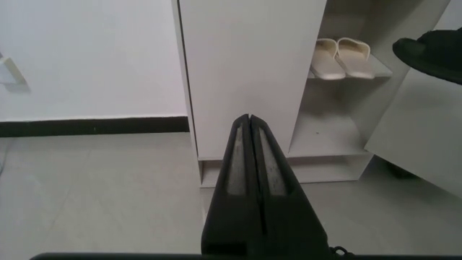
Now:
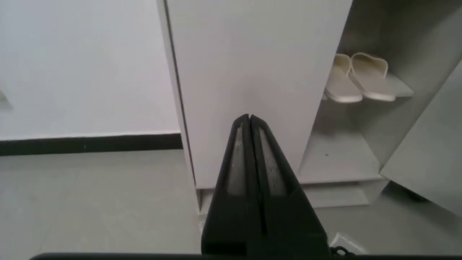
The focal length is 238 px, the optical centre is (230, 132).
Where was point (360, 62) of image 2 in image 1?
[345, 47]
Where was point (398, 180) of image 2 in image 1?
[381, 154]
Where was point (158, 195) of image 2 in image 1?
[163, 171]
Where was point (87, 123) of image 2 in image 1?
[98, 105]
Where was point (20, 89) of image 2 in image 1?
[38, 73]
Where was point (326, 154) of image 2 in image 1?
[316, 132]
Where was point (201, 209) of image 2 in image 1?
[202, 182]
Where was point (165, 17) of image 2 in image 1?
out of view
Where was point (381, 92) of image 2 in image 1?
[362, 71]
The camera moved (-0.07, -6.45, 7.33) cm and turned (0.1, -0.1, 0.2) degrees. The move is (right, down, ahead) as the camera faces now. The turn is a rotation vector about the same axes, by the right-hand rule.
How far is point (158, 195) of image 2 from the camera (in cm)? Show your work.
Same point in image 1: (163, 171)
Lens distortion: small
With the camera's turn undone = (163, 171) rotated by (-0.1, 0.1, -0.2) degrees = (164, 172)
Shift in y = 172 - 195 = -23 px
Pixels from centre = 172 - 132 = 40 px
Depth = (focal length * move down - pixels from centre * move ahead) / shift = (238 * (-6.45) - 40 * 7.33) / (-23) = (-1535.1 - 293.2) / (-23) = -1828.3 / (-23) = 79.5 cm
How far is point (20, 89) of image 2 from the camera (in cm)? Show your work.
Same point in image 1: (38, 73)
Lens distortion: small
With the camera's turn undone = (38, 73) rotated by (-0.1, 0.1, -0.2) degrees = (39, 74)
Shift in x = 39 - 20 = 19 px
Pixels from centre = 39 - 230 = -191 px
Depth = (focal length * move right - pixels from centre * move ahead) / shift = (238 * (-0.07) - (-191) * 7.33) / 19 = (-16.66 - (-1400.03)) / 19 = 1383.37 / 19 = 72.8 cm
